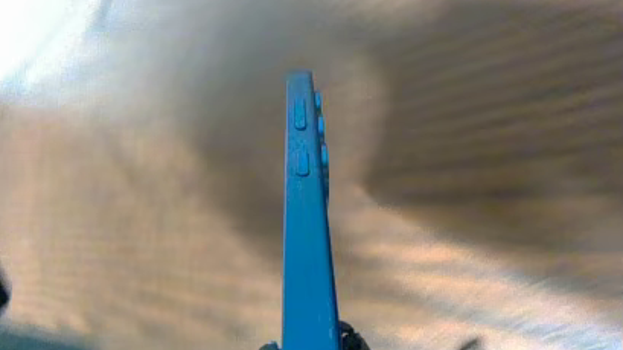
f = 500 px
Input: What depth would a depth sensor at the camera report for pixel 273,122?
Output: 25.9 cm
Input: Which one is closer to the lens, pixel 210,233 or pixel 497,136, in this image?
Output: Pixel 497,136
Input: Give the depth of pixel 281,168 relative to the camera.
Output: 25.1 cm
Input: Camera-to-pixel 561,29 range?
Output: 17.2 cm
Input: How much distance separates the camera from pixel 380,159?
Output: 21.3 cm
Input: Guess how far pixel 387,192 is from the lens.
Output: 20.8 cm
